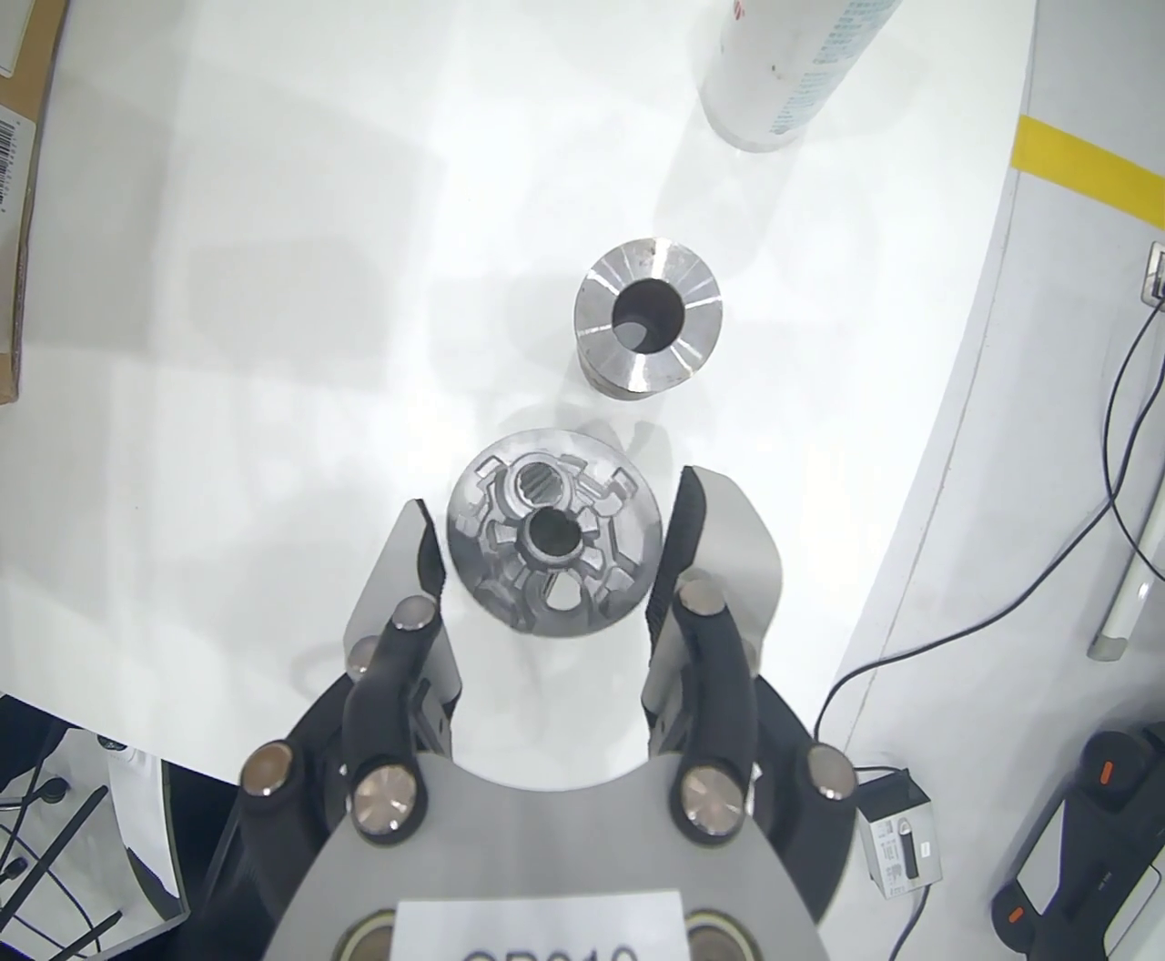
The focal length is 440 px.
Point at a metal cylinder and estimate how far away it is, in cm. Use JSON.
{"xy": [649, 311], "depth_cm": 11.8}
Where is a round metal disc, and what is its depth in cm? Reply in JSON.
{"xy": [556, 529], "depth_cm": 9.9}
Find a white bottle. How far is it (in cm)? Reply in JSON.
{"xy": [786, 55], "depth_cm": 9.9}
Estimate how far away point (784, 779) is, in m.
0.064
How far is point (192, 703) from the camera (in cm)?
20.1
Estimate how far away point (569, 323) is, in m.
0.156
